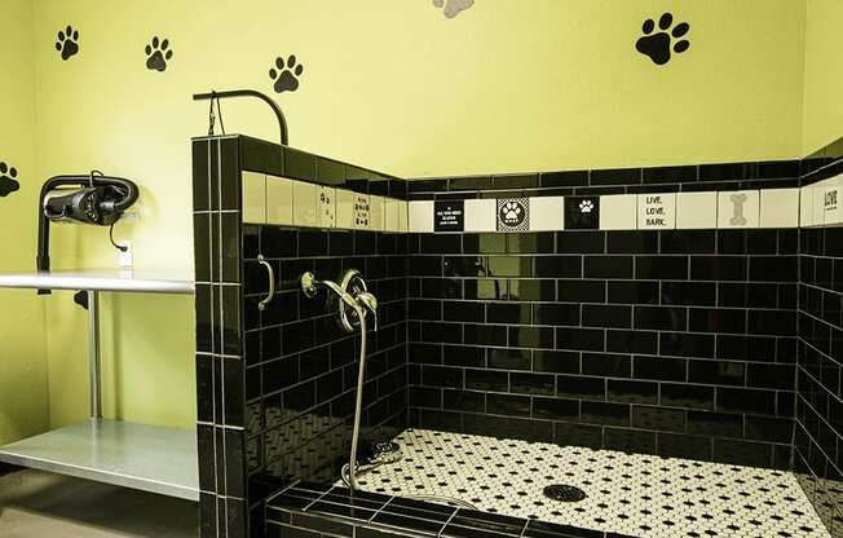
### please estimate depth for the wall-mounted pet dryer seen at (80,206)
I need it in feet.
9.0 feet

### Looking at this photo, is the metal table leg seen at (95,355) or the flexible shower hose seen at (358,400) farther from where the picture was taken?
the metal table leg

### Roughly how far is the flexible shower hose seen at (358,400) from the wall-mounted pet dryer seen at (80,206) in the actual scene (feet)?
4.8 feet

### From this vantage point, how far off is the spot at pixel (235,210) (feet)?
5.5 feet

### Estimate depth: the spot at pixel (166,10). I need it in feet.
9.4 feet

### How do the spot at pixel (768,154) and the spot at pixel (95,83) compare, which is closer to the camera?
the spot at pixel (768,154)

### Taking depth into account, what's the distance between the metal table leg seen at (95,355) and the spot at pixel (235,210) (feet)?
5.3 feet

